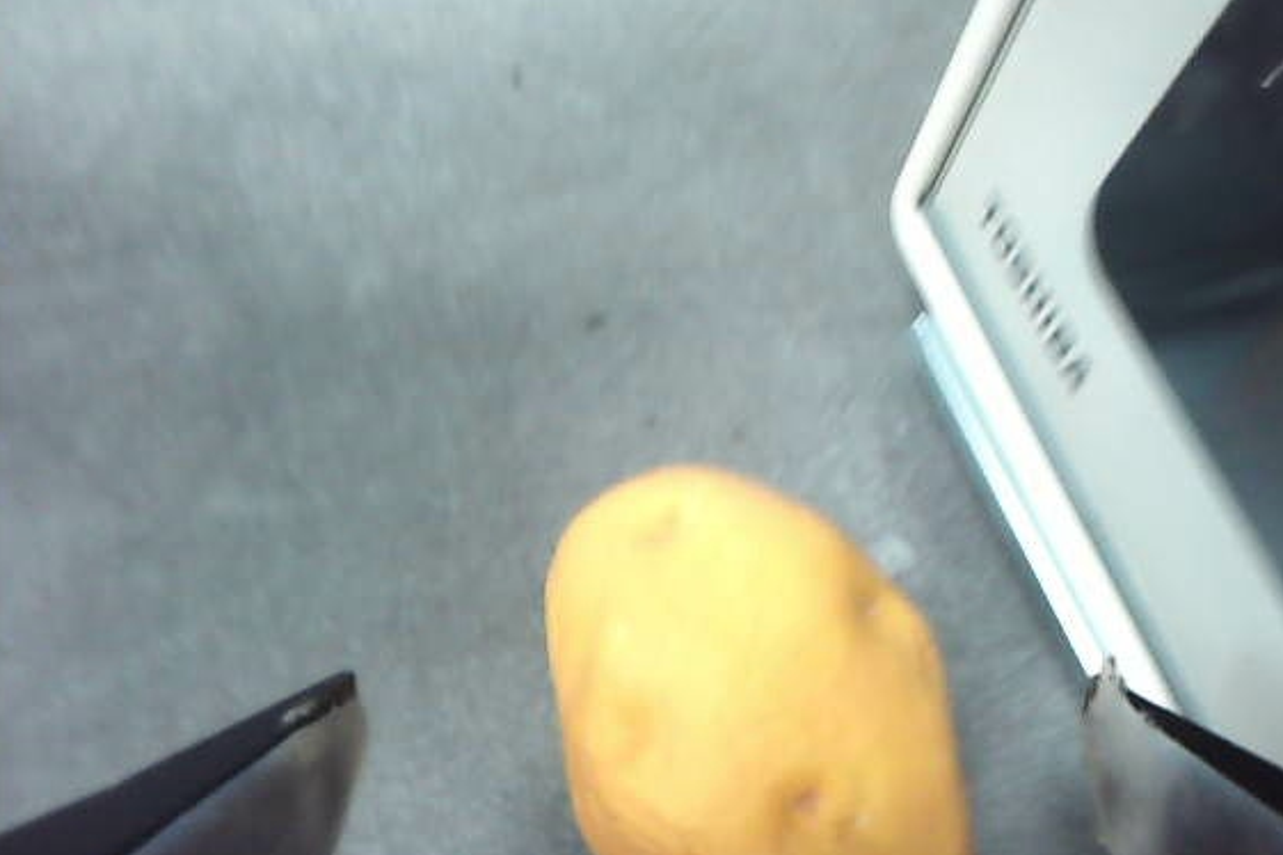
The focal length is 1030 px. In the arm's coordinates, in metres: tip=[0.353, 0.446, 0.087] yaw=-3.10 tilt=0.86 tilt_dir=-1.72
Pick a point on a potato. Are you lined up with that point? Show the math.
Potato: pixel (758, 737)
Spot straight below the gripper: (715, 713)
Error right in the picture ≈ 0.005 m
Error up in the picture ≈ -0.003 m
Picture right, in the arm's axes = (cos(yaw), sin(yaw)) = (cos(-3.10), sin(-3.10)) = (-0.999, -0.042)
Picture up, in the arm's axes = (-sin(yaw), cos(yaw)) = (0.042, -0.999)
Move = error right · picture right + error up · picture up = 0.005 · (-0.999, -0.042) + (-0.003) · (0.042, -0.999) = (-0.005, 0.003) m
Target = tip + move = (0.353, 0.446) + (-0.005, 0.003) = (0.348, 0.449) m
Length of the move = √((-0.005)² + 0.003²) = 0.006 m
Lined up (within 0.02 m)? 0.006 < 0.02, so yes
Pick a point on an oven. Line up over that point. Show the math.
Oven: pixel (1055, 254)
Spot straight below the gripper: (715, 713)
Error right in the picture ≈ 0.053 m
Error up in the picture ≈ 0.079 m
Picture right, in the arm's axes = (cos(yaw), sin(yaw)) = (cos(-3.10), sin(-3.10)) = (-0.999, -0.042)
Picture up, in the arm's axes = (-sin(yaw), cos(yaw)) = (0.042, -0.999)
Move = error right · picture right + error up · picture up = 0.053 · (-0.999, -0.042) + 0.079 · (0.042, -0.999) = (-0.050, -0.081) m
Target = tip + move = (0.353, 0.446) + (-0.050, -0.081) = (0.303, 0.365) m
Length of the move = √((-0.050)² + (-0.081)²) = 0.095 m
Lined up before the move (within 0.02 m)? 0.095 ≥ 0.02, so no
